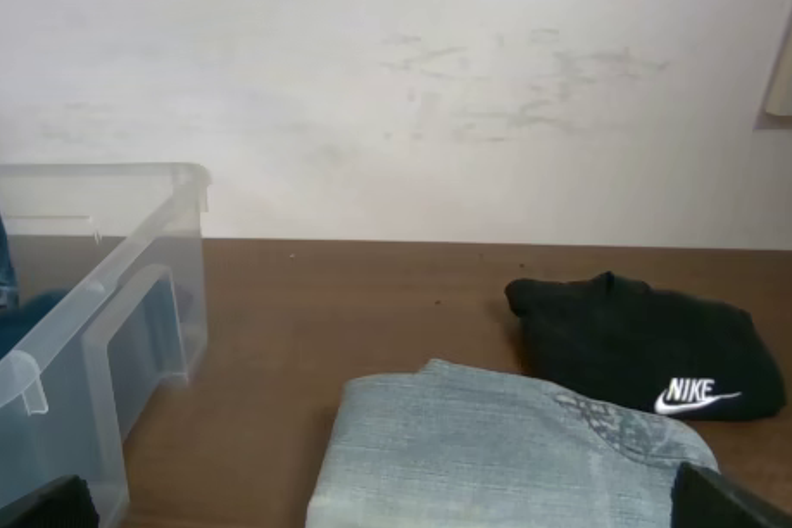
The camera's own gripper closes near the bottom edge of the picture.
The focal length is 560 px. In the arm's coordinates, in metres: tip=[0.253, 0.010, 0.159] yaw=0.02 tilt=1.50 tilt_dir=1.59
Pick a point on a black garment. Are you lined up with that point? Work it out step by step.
Black garment: pixel (654, 351)
Spot straight below the gripper: below the image
Offset right in the image ≈ 0.200 m
Offset up in the image ≈ 0.255 m
Image right, in the arm's axes = (cos(yaw), sin(yaw)) = (cos(0.02), sin(0.02)) = (1.000, 0.020)
Image up, in the arm's axes = (-sin(yaw), cos(yaw)) = (-0.020, 1.000)
Move = offset right × image right + offset up × image up = 0.200 × (1.000, 0.020) + 0.255 × (-0.020, 1.000) = (0.195, 0.259) m
Target = tip + move = (0.253, 0.010) + (0.195, 0.259) = (0.448, 0.269) m
Length of the move = √(0.195² + 0.259²) = 0.324 m
Lined up (within 0.02 m)? 0.324 ≥ 0.02, so no
